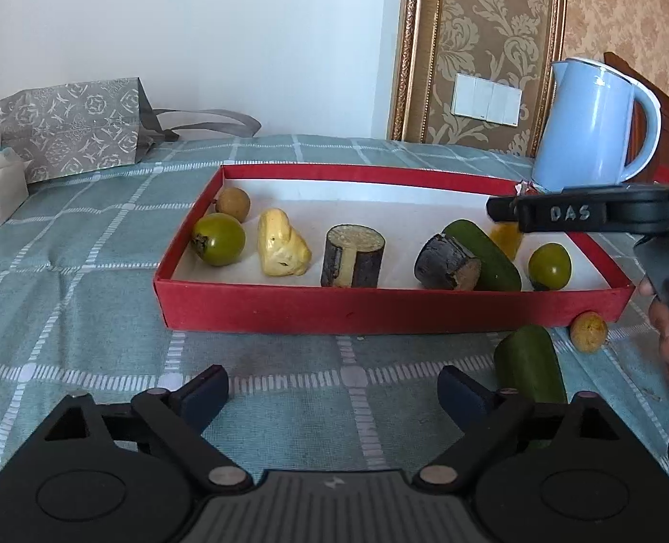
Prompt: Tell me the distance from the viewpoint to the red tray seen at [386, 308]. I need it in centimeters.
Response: The red tray seen at [386, 308] sits about 17.7cm away.

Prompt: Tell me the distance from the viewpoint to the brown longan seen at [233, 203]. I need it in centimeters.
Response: The brown longan seen at [233, 203] sits about 26.8cm away.

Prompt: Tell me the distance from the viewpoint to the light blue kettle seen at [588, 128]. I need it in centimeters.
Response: The light blue kettle seen at [588, 128] sits about 41.3cm away.

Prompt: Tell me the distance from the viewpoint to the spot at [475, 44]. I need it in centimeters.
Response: The spot at [475, 44] sits about 58.5cm away.

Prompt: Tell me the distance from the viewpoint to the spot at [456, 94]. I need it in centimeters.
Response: The spot at [456, 94] sits about 63.9cm away.

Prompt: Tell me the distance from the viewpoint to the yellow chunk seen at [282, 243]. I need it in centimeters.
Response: The yellow chunk seen at [282, 243] sits about 21.3cm away.

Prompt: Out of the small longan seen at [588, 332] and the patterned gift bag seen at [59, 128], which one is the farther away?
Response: The patterned gift bag is further.

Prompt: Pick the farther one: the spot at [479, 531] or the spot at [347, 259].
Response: The spot at [347, 259] is the farther one.

